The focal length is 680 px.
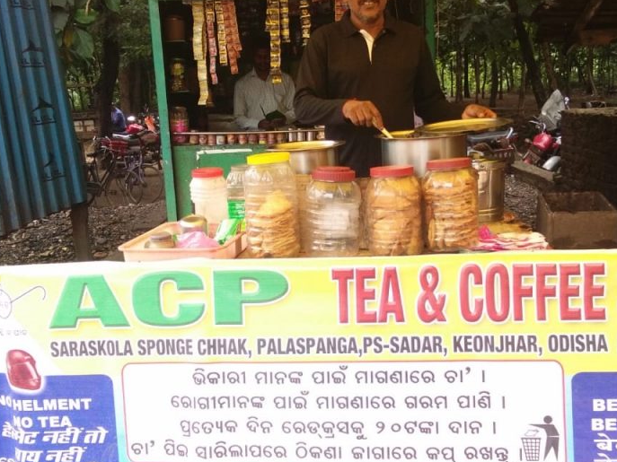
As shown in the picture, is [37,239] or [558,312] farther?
[37,239]

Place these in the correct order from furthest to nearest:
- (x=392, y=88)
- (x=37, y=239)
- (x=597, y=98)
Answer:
(x=597, y=98), (x=37, y=239), (x=392, y=88)

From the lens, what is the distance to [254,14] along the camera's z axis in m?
6.77

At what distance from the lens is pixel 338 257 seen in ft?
7.15

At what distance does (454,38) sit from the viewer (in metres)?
15.1

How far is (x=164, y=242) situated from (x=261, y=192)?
1.32 feet

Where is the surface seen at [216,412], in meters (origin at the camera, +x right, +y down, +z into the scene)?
(-0.30, 0.59, 2.20)

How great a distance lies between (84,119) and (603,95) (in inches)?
735

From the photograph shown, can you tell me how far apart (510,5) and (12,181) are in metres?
7.35

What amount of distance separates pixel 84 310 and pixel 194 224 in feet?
1.62

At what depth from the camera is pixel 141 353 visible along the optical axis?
2.21 meters

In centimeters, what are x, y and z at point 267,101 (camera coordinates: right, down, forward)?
(-41, -127, 666)

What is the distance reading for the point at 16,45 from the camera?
5548mm

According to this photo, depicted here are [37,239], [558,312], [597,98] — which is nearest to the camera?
[558,312]

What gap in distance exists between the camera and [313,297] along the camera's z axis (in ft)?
6.93

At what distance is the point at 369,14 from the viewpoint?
3.10 m

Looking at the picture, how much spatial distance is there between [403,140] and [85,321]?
49.0 inches

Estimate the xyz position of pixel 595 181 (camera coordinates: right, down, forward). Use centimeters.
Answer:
(343, -59, 811)

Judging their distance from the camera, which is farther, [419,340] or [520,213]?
[520,213]

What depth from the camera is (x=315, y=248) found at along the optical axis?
2304mm

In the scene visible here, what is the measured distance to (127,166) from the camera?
11.6 m

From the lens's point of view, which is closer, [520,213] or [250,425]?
[250,425]

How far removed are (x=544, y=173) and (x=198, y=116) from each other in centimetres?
647
